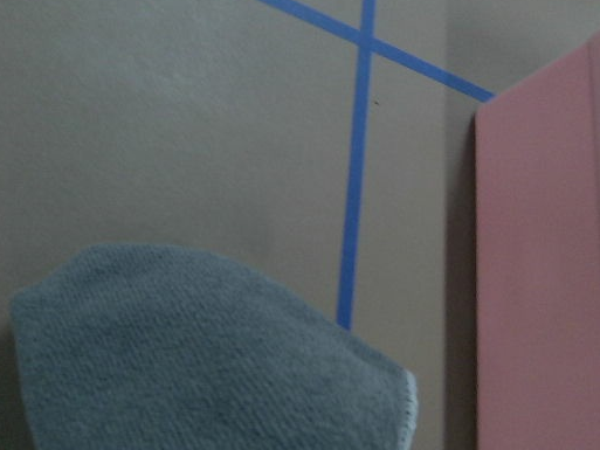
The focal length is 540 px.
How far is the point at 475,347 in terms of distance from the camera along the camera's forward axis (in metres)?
0.328

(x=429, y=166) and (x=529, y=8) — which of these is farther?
(x=529, y=8)

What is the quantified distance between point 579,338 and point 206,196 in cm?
19.5

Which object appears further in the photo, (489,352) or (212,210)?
(489,352)

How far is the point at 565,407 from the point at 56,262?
9.65 inches

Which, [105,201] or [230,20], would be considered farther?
[230,20]

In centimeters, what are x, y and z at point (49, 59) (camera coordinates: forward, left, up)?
(23.6, 10.8, 7.2)

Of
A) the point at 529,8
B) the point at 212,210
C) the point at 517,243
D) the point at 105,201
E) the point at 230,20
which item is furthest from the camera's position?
the point at 529,8

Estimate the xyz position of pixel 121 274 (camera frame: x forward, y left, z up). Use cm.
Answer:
(20.2, 6.7, -1.8)

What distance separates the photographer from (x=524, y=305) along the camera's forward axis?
0.296m

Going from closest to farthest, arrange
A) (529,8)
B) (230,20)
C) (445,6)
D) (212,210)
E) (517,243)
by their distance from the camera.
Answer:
(212,210), (230,20), (517,243), (445,6), (529,8)

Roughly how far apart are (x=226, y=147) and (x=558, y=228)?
7.06 inches

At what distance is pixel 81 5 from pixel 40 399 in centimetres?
17.2

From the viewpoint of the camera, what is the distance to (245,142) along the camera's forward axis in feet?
0.909

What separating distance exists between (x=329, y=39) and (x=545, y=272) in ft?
0.587

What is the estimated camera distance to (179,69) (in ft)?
0.874

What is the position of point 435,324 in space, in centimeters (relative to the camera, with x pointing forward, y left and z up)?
(31.6, -8.0, -5.9)

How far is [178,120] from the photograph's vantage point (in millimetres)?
261

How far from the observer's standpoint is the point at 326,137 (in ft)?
0.998

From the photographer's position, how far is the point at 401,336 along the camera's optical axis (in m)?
0.302

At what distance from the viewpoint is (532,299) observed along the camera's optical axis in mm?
292

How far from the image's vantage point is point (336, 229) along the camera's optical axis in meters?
0.295

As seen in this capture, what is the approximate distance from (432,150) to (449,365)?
13.3 cm
